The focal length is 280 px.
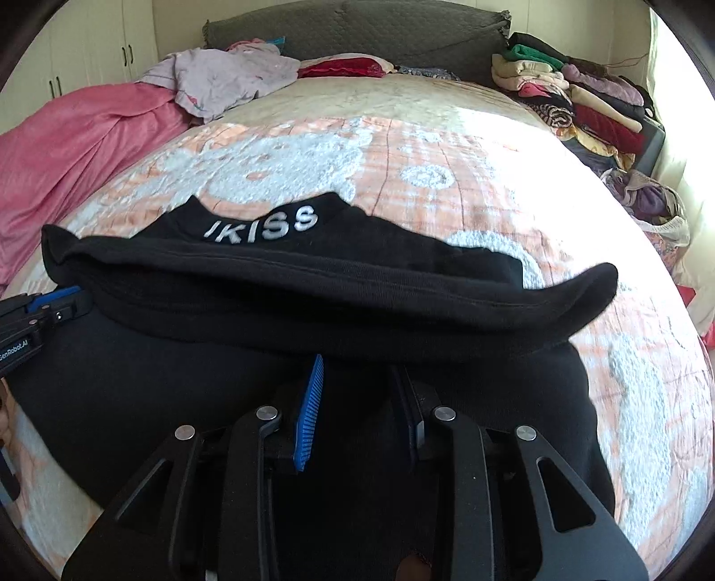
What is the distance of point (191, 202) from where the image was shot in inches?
8.05

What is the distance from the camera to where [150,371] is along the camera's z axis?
0.387 feet

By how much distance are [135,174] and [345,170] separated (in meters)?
0.39

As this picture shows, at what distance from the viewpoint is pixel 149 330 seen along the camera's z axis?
0.13 metres

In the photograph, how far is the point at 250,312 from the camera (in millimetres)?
132

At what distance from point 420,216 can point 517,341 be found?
0.15 m

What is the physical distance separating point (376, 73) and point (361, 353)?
1.35m

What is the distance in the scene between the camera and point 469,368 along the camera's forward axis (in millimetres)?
119

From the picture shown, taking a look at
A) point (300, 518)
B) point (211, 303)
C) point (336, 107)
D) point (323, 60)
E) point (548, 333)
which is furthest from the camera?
point (323, 60)

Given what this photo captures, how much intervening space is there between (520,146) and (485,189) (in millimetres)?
274

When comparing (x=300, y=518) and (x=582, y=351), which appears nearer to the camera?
(x=300, y=518)

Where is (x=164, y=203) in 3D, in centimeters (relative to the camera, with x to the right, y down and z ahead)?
(-23.1, -10.8, 26.1)

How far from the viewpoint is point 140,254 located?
0.13m

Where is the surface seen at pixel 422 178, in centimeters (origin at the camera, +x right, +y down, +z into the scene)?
(7.5, -12.6, 27.8)

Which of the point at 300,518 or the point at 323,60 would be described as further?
the point at 323,60

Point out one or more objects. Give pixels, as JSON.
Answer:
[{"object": "dark headboard cushion", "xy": [357, 27]}]

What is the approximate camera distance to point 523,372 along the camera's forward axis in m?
0.12

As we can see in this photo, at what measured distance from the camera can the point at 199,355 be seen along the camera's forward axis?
4.98 inches
